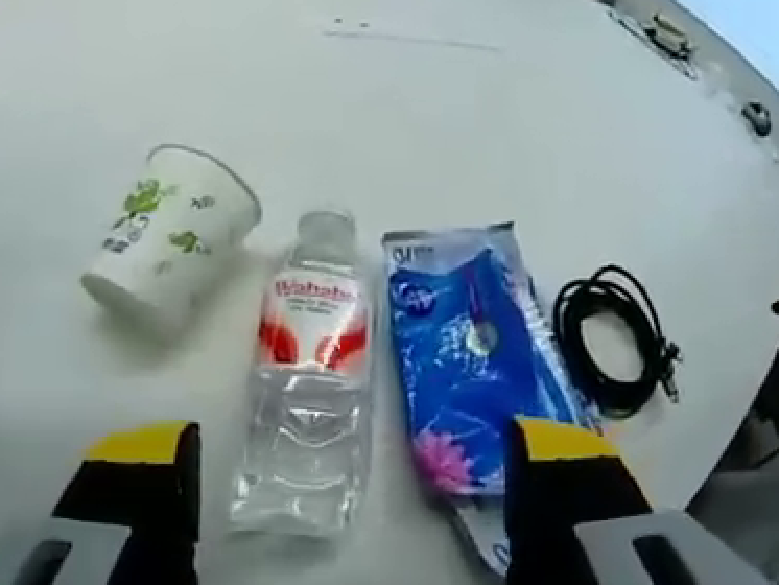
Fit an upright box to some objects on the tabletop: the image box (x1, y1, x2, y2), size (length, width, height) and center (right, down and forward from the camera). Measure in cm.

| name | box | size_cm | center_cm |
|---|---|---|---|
| white paper cup | [81, 144, 261, 338] | [7.9, 6.0, 6.2] | [-10.4, -1.4, 19.5] |

